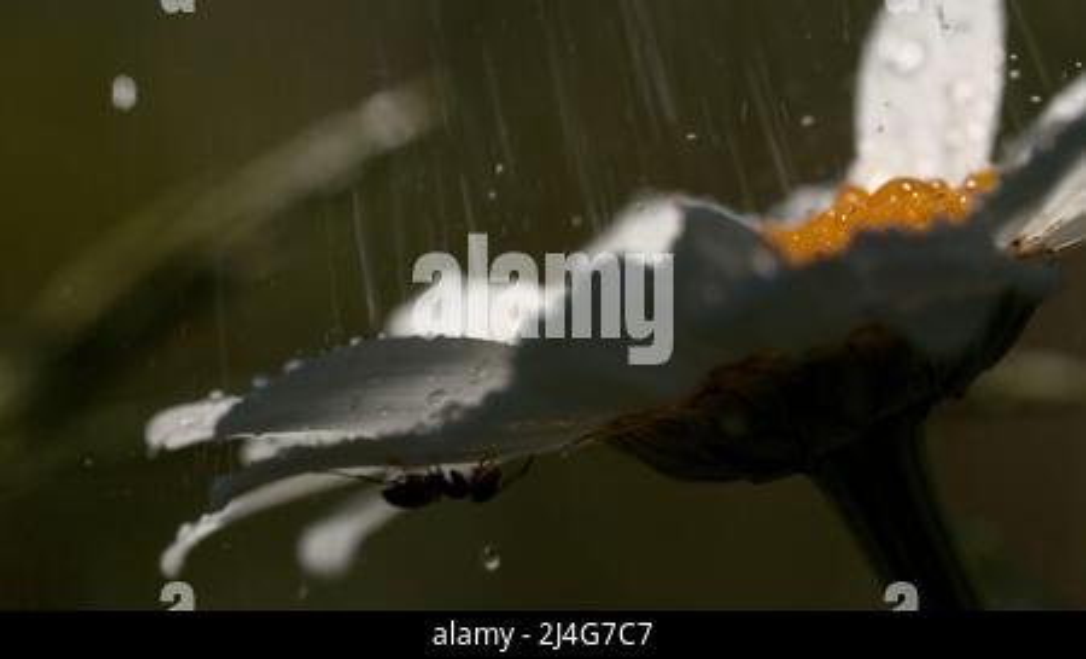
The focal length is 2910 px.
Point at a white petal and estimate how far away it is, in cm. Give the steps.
Pixel: (527, 387)
Endpoints: (213, 493), (778, 271)
Span in pixels = √((778 - 213)² + (493 - 271)²) = 607 px
True span ≈ 1.9 cm
Distance from the camera = focal length · true span / span in pixels = 2910 · 1.9 / 607 = 9.1 cm
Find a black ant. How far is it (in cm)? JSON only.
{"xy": [447, 486], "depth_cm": 10.2}
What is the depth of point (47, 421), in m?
0.115
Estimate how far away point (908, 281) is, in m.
0.085
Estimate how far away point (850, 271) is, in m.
0.085
